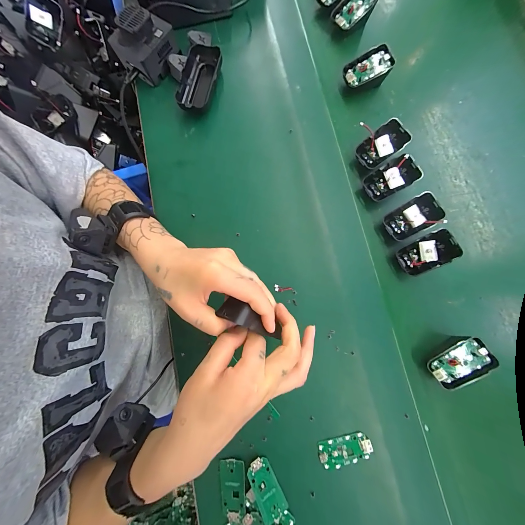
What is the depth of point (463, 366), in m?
0.28
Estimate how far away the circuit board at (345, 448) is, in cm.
28.6
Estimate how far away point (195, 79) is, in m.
0.35
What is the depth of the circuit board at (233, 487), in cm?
28.4
